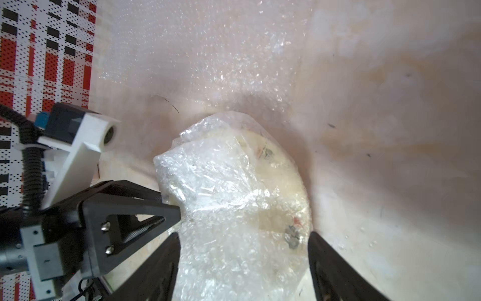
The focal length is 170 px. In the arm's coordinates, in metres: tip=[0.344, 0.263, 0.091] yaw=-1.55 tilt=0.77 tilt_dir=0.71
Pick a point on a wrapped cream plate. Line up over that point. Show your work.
Wrapped cream plate: at (276, 188)
Where the gripper would land: (279, 217)
Error right in the picture: about -0.001 m
Error up in the picture: about 0.023 m
Picture right, in the arm's axes = (cos(yaw), sin(yaw)) = (cos(-1.55), sin(-1.55)) = (0.021, -1.000)
Picture up, in the arm's axes = (-sin(yaw), cos(yaw)) = (1.000, 0.021)
Move = error right * picture right + error up * picture up = -0.001 * (0.021, -1.000) + 0.023 * (1.000, 0.021) = (0.023, 0.001) m
Target = tip + move = (0.344, 0.263) + (0.023, 0.001) = (0.367, 0.264) m
Length of the move = sqrt(0.023^2 + 0.001^2) = 0.023 m
Lined up already (within 0.02 m)? 0.023 >= 0.02, so no
